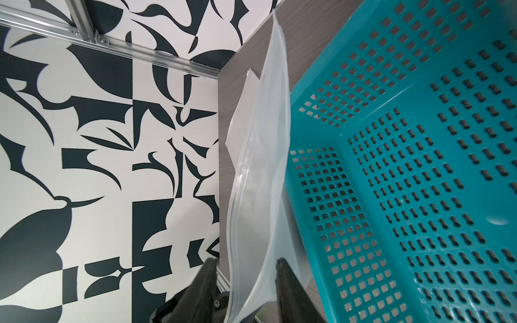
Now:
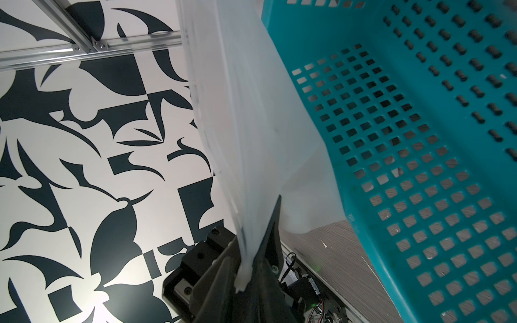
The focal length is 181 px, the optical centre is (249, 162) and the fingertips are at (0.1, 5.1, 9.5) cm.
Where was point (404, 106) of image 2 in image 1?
[352, 198]
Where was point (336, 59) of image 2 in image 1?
[318, 152]
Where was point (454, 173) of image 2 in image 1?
[374, 250]
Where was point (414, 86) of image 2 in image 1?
[359, 187]
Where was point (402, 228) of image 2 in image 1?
[343, 282]
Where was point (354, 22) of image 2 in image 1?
[332, 133]
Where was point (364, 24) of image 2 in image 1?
[337, 137]
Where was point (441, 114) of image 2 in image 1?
[371, 210]
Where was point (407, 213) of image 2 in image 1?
[347, 272]
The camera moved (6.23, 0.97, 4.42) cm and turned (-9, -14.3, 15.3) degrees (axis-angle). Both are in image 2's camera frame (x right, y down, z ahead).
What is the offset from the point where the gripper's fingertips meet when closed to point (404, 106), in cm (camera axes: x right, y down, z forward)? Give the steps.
Match in image 1: (352, 198)
Lens distortion: small, but non-square pixels can throw off triangulation
Estimated depth ≈ 16.2 cm
Right of the camera ≈ 13.9 cm
Down from the camera ≈ -4.7 cm
From the fingertips = (right, down, depth) - fingertips = (13.9, -4.7, 16.2) - (0.1, 5.1, 9.5) = (13.8, -9.8, 6.7) cm
If I closed now, would that point be between the fingertips? no
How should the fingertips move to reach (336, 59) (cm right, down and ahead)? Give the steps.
Match in image 1: (318, 152)
Lens distortion: small
Corrected for the turn = (318, 152) rotated by (9, 14.3, -15.3) degrees = (369, 92)
Parallax in x = 369 - 336 = 33 px
Pixels from centre = 369 - 249 = 120 px
Depth = (focal length * move right - pixels from centre * move ahead) / parallax = (181 * 6.23 - 120 * 4.42) / 33 = (1127.63 - 530.4) / 33 = 597.23 / 33 = 18.1 cm
Right of the camera ≈ 8.8 cm
Down from the camera ≈ -9.6 cm
From the fingertips = (right, down, depth) - fingertips = (8.8, -9.6, 18.1) - (0.1, 5.1, 9.5) = (8.7, -14.7, 8.6) cm
If I closed now, would that point be between the fingertips? no
